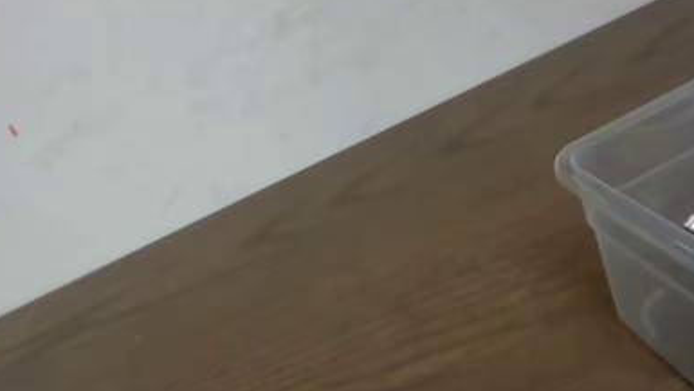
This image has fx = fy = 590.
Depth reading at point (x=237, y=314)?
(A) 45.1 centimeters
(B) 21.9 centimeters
(A) 45.1 centimeters
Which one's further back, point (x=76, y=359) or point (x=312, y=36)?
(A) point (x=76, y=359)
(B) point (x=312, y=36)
(B) point (x=312, y=36)
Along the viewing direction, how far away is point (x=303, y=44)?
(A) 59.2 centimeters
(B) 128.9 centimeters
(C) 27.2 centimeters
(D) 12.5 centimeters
(A) 59.2 centimeters
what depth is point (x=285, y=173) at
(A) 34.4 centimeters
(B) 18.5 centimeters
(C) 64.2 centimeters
(C) 64.2 centimeters
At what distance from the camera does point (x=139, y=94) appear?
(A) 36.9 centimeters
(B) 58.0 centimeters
(B) 58.0 centimeters
